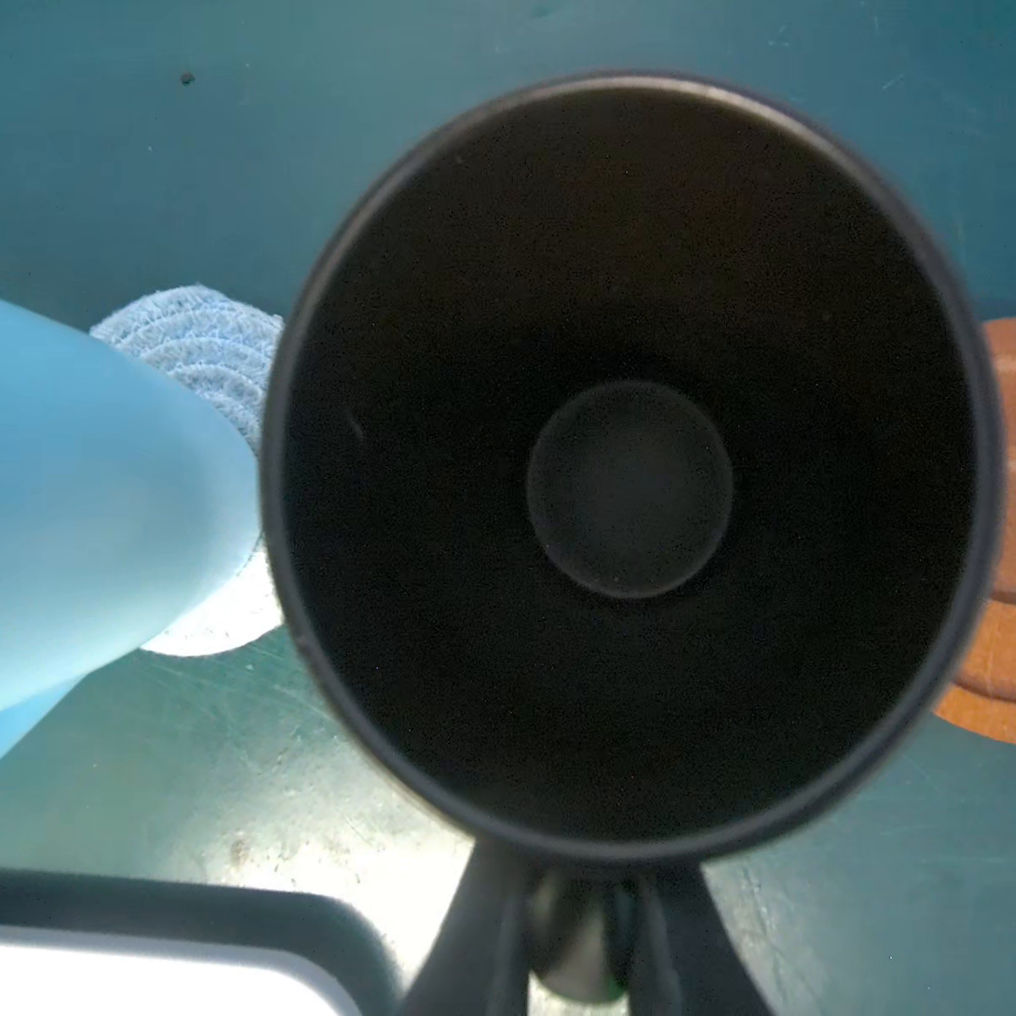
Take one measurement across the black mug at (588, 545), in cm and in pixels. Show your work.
True size: about 8.7 cm
Edge pixels: (268, 545), (996, 545)
Apparent size = 996 - 268 = 728 px
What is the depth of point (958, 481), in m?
0.073
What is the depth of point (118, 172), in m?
0.192
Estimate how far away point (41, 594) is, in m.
0.100
